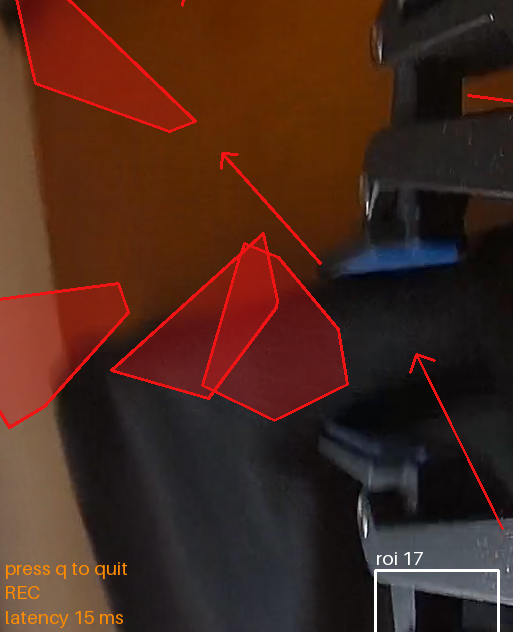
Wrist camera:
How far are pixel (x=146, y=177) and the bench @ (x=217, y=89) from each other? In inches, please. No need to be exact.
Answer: ~3 inches.
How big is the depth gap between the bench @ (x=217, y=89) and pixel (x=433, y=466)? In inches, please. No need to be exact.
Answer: ~6 inches.
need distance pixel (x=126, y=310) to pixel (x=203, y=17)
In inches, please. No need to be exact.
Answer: ~6 inches.
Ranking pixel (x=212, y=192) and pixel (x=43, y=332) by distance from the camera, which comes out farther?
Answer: Pixel (x=43, y=332).
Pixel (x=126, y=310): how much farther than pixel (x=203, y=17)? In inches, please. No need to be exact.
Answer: ~4 inches.
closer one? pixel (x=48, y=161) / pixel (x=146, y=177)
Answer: Pixel (x=146, y=177).
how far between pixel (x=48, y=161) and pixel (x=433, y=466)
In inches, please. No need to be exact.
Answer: ~15 inches.
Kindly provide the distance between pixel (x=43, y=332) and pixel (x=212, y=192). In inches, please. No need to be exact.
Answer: ~9 inches.
